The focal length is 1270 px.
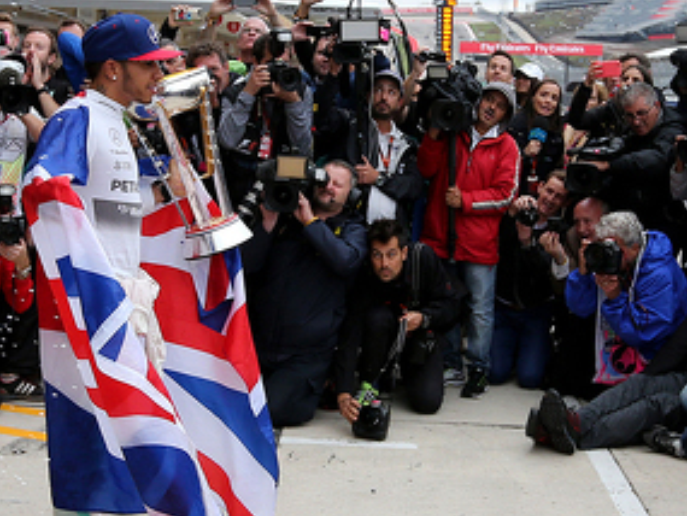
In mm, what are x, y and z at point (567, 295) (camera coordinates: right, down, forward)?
(1295, 218, 7335)

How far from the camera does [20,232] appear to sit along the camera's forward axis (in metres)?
4.43

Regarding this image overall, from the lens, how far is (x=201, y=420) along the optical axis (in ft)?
14.4

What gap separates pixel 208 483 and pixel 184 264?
758mm

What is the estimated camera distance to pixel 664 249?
6901mm

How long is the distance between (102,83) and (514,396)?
4.26 metres

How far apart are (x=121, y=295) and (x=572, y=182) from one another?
4219mm

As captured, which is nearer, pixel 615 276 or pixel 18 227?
pixel 18 227

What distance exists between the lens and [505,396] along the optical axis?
25.4ft

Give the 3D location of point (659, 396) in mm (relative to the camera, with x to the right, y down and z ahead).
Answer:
(1657, 729, 6642)

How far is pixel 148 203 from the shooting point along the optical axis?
4.29m

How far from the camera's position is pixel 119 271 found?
4048 millimetres

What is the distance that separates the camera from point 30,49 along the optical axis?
7.36 meters

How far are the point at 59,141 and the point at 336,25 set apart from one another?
370 cm

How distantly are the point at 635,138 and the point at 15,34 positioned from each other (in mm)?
3872

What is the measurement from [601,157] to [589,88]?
5.81 ft

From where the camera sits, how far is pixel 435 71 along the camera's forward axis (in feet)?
25.9

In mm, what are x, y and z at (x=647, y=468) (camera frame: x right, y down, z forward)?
(1494, 1038, 6215)

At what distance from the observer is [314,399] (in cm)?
687
